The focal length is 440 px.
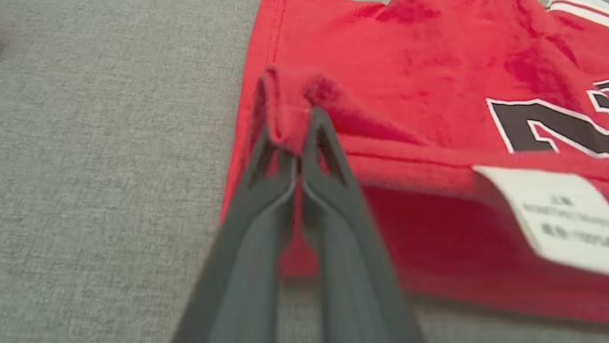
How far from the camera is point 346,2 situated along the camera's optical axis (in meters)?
0.301

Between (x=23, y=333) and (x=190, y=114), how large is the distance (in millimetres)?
113

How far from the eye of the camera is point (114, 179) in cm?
18.7

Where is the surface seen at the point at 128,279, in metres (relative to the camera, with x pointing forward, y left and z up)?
(0.164, 0.064, -0.039)

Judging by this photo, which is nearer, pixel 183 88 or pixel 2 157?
pixel 2 157

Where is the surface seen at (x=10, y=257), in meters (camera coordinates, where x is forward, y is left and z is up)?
(0.162, 0.109, -0.032)

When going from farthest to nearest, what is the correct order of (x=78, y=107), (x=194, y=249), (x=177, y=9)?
(x=177, y=9) → (x=78, y=107) → (x=194, y=249)

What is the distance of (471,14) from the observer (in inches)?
11.16

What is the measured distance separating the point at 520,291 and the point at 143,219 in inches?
5.74

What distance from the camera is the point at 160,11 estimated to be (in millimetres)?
272

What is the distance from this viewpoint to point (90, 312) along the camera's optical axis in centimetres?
15.6

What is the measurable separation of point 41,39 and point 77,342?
0.177m

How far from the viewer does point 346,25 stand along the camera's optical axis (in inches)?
11.02

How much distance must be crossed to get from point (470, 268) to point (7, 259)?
0.552 feet

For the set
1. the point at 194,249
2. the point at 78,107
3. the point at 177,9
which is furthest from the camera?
the point at 177,9

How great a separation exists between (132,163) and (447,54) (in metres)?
0.183

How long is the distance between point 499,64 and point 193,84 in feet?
0.591

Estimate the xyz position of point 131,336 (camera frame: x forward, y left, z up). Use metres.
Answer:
(0.154, 0.058, -0.055)

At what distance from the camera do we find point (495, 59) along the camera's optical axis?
0.261m

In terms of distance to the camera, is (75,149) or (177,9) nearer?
(75,149)

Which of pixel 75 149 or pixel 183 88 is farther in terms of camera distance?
pixel 183 88

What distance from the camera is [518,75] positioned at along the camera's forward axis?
25.3 cm

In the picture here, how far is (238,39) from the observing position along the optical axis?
26.1 cm
